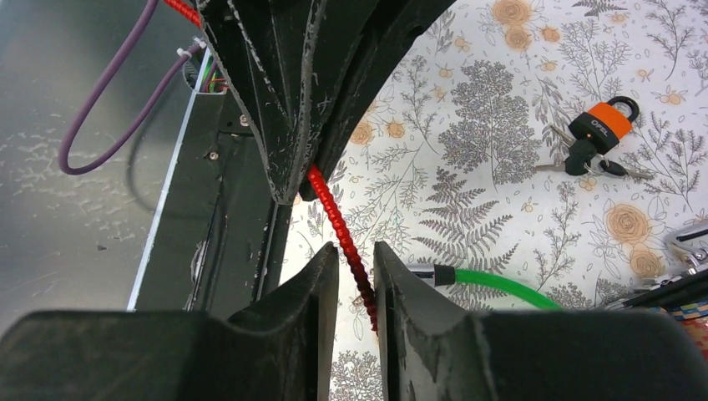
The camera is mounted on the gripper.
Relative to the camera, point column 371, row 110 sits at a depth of 16.2in.
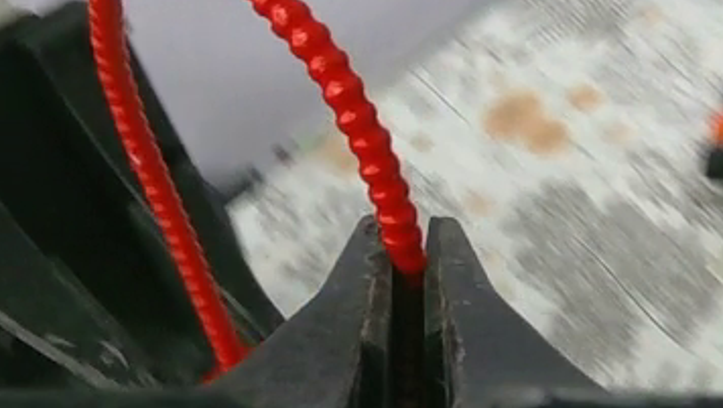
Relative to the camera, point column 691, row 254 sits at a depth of 19.1in.
